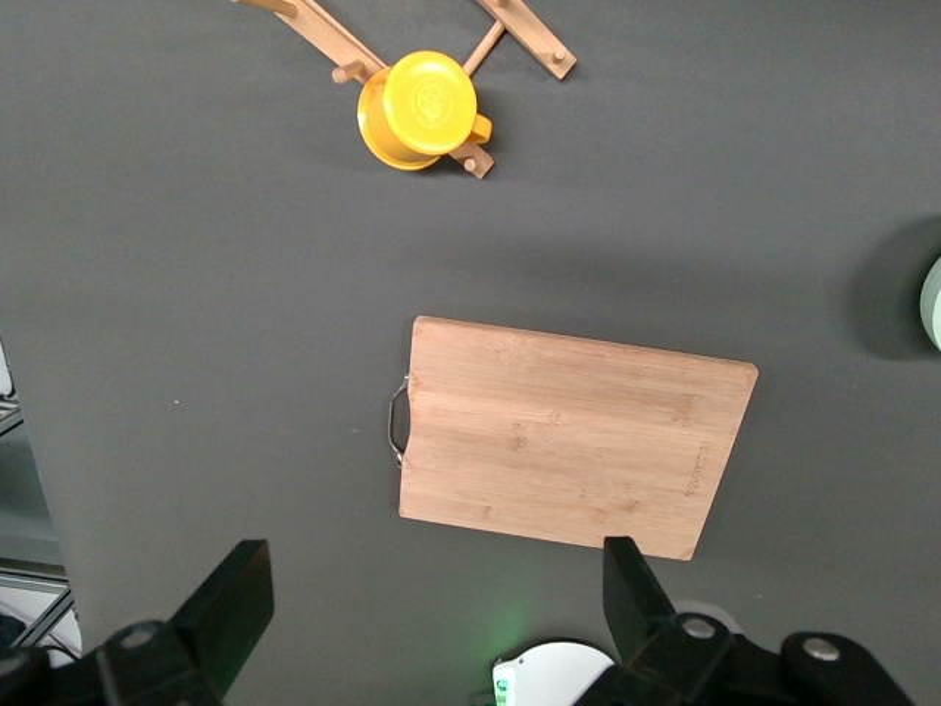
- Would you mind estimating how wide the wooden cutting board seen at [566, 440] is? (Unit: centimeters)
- Maybe 32.6 cm.
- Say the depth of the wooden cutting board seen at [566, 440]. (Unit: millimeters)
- Close to 586 mm.
